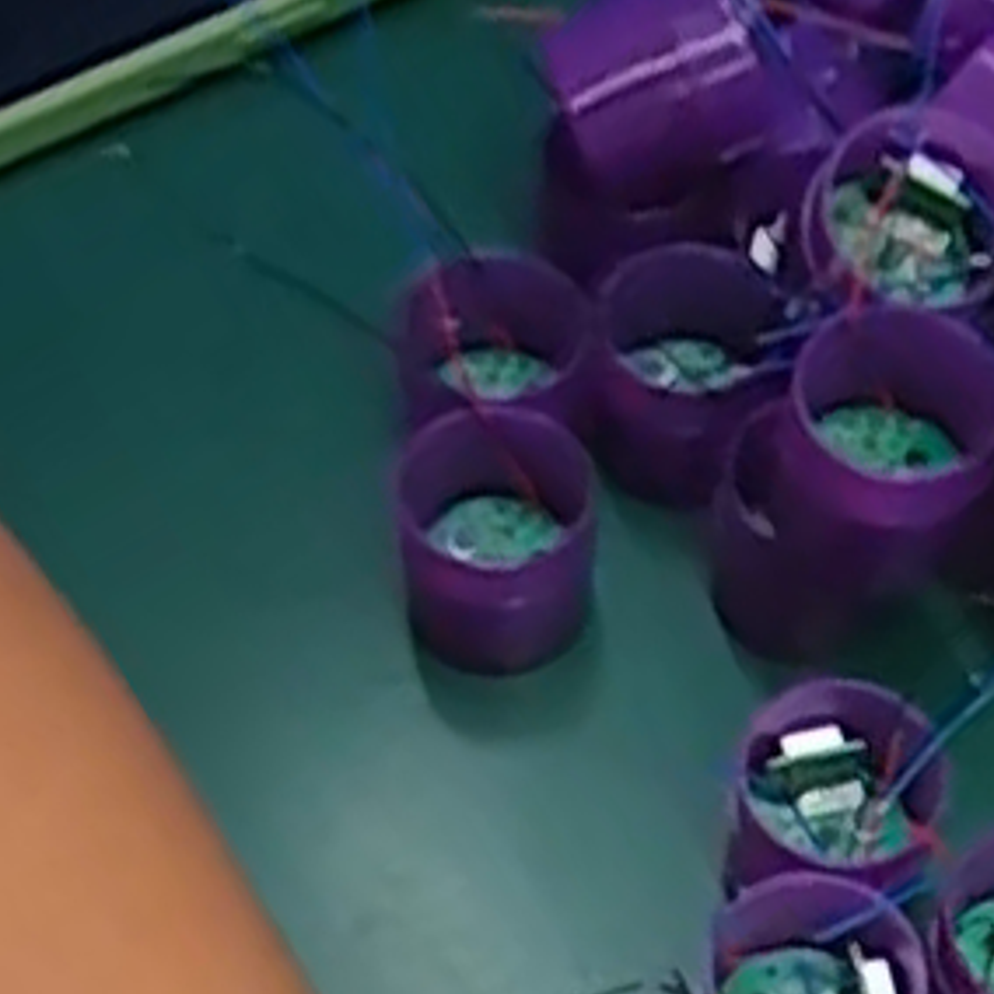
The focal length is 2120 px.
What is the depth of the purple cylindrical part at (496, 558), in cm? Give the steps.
Opposite edges: (495, 407), (495, 676)
Physical size ≈ 4.1 cm
Size in pixels = 676 − 407 = 269 px
Distance = focal length × physical size / size in pixels = 2120 × 4.1 / 269 = 32.3 cm
